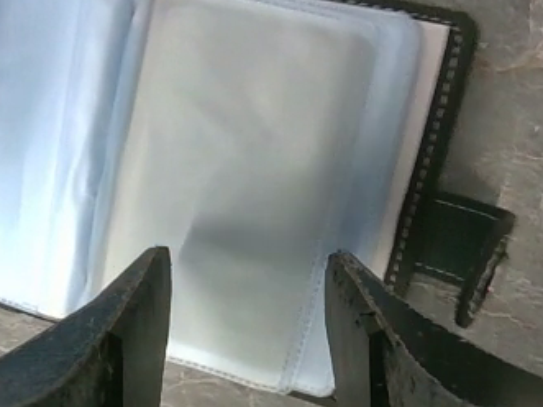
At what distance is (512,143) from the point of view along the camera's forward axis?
6.02 inches

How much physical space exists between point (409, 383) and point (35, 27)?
13.2cm

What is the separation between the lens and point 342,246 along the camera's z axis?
155 mm

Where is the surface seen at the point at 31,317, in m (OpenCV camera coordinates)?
(-0.069, 0.033, 0.184)

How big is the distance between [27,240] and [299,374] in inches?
3.21

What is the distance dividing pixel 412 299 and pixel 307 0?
7.8 cm

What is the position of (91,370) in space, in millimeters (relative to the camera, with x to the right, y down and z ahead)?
(-23, 21, 82)

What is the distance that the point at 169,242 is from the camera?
16.4 centimetres

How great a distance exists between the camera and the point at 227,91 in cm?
15.4

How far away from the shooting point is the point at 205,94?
155 millimetres

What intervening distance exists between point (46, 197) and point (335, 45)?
0.280 ft

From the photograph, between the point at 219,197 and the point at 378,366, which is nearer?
the point at 378,366

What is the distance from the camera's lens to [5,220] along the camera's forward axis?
17.4 centimetres

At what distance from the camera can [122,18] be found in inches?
6.17

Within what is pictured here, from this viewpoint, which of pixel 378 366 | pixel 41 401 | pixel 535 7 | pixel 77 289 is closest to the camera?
pixel 41 401

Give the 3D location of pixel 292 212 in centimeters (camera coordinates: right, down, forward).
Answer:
(0.5, 0.2, 15.6)

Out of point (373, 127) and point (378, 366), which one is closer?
point (378, 366)

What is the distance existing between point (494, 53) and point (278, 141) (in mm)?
54

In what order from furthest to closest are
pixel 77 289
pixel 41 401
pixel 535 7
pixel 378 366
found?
pixel 77 289, pixel 535 7, pixel 378 366, pixel 41 401

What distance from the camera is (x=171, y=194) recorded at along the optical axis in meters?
0.16

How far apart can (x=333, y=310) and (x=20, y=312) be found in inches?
4.00

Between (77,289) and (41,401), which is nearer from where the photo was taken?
(41,401)

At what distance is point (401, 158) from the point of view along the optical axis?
0.494 feet
